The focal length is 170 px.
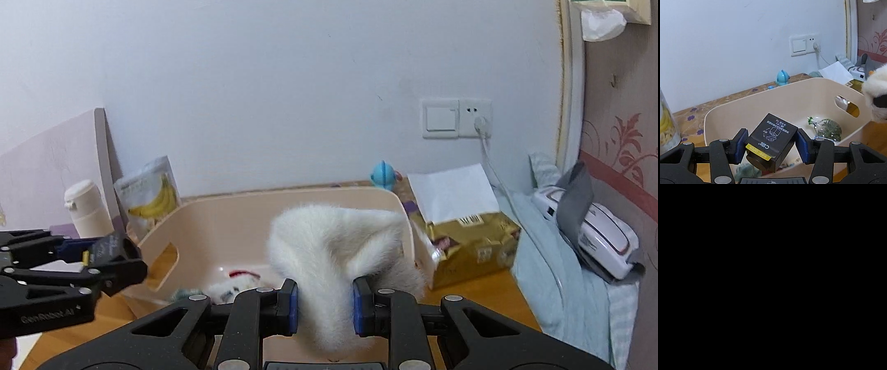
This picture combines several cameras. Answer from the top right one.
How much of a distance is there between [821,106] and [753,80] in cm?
33.7

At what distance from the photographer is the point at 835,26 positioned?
78.3cm

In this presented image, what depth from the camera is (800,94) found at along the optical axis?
1.321 feet

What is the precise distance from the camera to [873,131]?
14.13 inches

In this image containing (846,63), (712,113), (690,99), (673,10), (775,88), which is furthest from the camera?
(846,63)

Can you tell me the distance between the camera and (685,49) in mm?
503

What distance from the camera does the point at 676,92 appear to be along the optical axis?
0.54 metres

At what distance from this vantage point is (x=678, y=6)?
17.08 inches

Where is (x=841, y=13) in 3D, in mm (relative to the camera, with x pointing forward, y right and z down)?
(775, 369, -426)

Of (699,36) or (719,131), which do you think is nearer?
(719,131)

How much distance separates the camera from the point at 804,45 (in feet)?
2.39

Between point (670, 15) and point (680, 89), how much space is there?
0.27 m

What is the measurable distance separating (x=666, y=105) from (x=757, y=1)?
482mm

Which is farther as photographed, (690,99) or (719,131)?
(690,99)

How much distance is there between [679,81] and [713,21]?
0.25 metres

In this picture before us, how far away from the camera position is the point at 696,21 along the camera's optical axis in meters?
0.49

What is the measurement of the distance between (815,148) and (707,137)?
0.20m

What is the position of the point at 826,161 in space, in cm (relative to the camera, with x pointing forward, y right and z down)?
(7.6, 2.7, 3.5)

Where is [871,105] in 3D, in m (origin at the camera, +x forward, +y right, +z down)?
(0.189, 0.128, 0.018)

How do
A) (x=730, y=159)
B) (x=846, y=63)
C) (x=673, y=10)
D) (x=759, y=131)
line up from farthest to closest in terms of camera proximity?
(x=846, y=63) → (x=673, y=10) → (x=759, y=131) → (x=730, y=159)

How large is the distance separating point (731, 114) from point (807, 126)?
0.626 ft

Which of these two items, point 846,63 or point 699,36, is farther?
point 846,63

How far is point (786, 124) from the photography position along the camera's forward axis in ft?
0.45
